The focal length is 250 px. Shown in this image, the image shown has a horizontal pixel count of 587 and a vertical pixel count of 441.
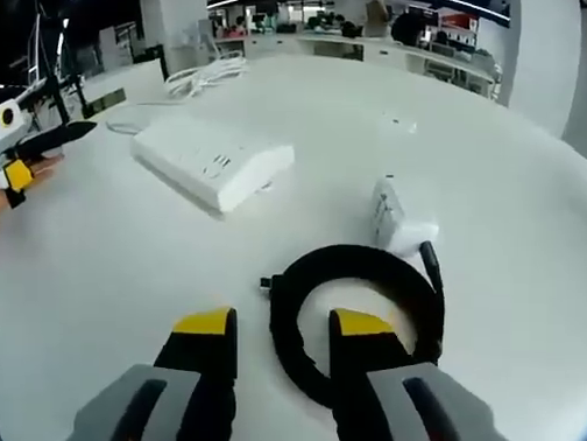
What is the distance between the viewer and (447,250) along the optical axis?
161 millimetres

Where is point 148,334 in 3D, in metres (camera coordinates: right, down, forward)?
(-0.087, 0.071, 0.120)

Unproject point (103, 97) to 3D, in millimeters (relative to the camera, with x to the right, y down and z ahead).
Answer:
(-1530, -966, 1348)

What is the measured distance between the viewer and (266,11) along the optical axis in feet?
11.646

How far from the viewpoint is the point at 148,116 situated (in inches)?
15.40

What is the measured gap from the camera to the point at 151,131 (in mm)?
260

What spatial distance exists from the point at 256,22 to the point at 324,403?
15.587 feet

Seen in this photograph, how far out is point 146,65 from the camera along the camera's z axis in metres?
1.516

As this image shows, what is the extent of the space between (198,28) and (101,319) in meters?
4.083

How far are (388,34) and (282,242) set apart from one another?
11.015 ft

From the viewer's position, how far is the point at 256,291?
0.145m

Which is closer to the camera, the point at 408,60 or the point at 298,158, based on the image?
the point at 298,158

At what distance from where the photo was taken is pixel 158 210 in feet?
0.645

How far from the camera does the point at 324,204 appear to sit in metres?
0.198

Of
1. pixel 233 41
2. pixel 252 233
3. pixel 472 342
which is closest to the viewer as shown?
pixel 472 342

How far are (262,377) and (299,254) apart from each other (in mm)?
83

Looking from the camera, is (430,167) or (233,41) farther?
(233,41)

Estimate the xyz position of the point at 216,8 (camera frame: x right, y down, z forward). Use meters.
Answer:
(-1.569, -4.368, 3.500)

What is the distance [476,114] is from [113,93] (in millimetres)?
2272

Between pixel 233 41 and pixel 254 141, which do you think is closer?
pixel 254 141

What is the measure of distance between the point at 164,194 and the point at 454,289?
25.6 cm

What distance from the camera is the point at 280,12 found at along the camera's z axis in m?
3.551

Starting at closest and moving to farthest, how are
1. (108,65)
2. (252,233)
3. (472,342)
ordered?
(472,342) → (252,233) → (108,65)
